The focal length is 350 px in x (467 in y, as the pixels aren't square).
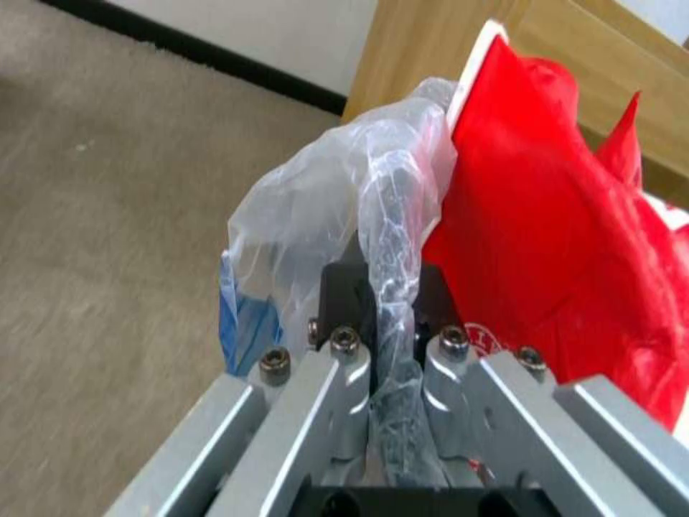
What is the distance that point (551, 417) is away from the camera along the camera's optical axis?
0.230 feet

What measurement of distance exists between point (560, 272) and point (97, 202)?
69.3 centimetres

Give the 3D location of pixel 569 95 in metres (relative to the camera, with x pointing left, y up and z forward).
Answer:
(-0.090, 0.050, 0.139)

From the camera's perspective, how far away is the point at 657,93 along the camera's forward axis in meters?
0.46

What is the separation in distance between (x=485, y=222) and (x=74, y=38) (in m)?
1.03

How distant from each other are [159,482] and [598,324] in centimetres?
16.4

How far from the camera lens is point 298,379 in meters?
0.08

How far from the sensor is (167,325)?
531mm

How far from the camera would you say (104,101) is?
739 mm

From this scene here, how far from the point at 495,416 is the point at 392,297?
0.125ft

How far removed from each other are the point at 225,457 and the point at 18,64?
94.9cm

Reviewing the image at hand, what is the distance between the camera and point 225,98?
919mm

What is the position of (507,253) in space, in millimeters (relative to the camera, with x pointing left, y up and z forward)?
(-76, 3, 163)

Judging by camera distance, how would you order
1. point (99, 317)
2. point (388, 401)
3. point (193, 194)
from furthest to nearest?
point (193, 194) > point (99, 317) > point (388, 401)

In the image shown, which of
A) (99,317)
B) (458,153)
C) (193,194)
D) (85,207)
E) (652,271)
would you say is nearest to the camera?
(652,271)

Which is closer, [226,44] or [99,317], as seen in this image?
[99,317]

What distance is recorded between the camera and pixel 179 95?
848 millimetres

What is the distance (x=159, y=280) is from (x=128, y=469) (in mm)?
226

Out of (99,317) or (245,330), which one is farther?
(99,317)

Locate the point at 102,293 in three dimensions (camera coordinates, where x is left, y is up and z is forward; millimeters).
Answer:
(362, -36, 518)

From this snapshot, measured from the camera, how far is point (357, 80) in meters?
0.80

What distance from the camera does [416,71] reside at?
53.3 cm

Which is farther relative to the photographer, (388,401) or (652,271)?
(652,271)
